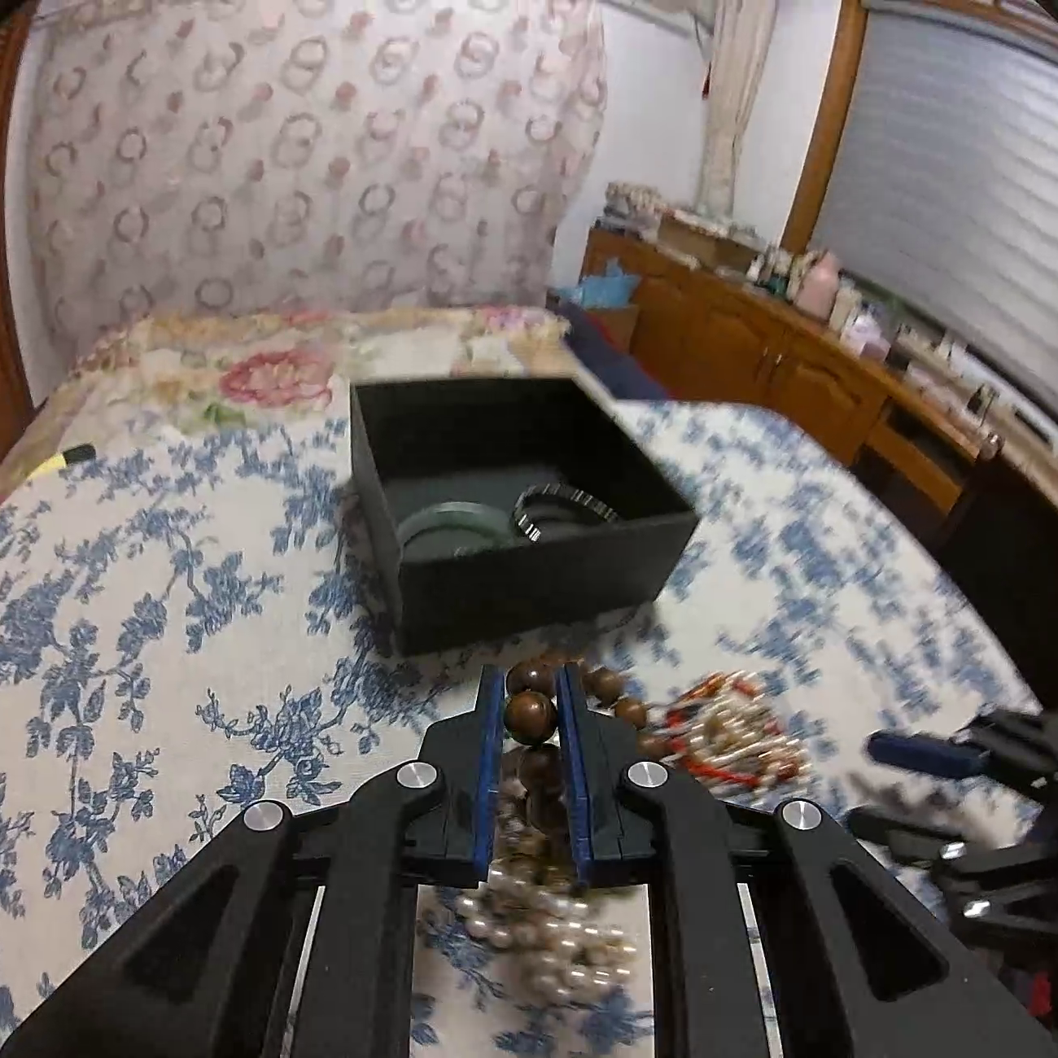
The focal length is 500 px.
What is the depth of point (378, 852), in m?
0.060
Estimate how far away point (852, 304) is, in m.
1.223
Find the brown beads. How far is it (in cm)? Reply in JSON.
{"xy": [531, 709], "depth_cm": 10.8}
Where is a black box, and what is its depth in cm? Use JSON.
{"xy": [525, 505], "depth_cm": 25.4}
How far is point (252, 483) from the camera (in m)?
0.247
